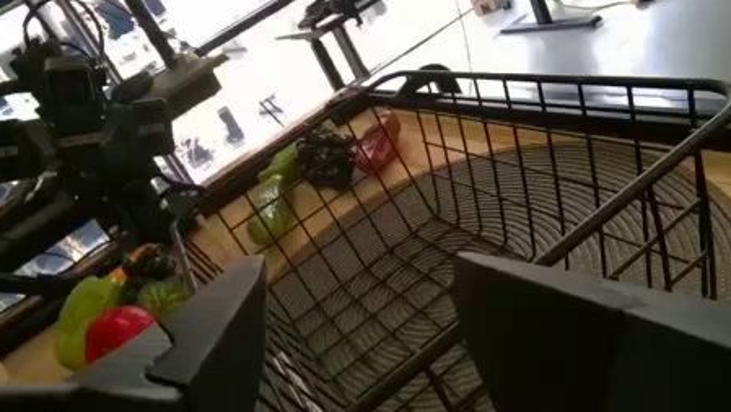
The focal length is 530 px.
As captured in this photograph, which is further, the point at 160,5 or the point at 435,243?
the point at 160,5

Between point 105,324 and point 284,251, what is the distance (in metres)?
0.174

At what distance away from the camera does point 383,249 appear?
464 mm

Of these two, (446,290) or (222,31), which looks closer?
(446,290)

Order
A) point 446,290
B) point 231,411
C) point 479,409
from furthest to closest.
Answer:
1. point 446,290
2. point 479,409
3. point 231,411

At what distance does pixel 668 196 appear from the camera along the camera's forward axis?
1.216 feet

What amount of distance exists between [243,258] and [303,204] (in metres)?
0.095

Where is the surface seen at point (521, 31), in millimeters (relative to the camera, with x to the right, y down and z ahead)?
(983, -1109, 3404)

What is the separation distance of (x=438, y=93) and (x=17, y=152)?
48.9 centimetres

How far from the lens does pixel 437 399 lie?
1.026 ft

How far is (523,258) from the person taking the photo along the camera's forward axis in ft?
1.251

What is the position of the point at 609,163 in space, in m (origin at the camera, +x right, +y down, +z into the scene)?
(0.188, -0.033, 0.427)

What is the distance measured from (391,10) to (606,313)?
11.768 feet

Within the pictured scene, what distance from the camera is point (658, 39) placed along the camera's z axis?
2.558 m

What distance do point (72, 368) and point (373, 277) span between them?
330 mm

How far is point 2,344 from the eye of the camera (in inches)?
26.83

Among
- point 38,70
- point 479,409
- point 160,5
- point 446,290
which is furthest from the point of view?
point 160,5

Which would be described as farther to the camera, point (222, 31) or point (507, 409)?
point (222, 31)

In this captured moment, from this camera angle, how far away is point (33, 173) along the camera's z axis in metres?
0.512

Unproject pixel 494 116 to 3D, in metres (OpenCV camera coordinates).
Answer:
(0.135, -0.096, 0.572)

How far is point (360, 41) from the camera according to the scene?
3.385m

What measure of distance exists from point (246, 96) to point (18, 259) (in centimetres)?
249.4

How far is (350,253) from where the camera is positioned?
480 millimetres
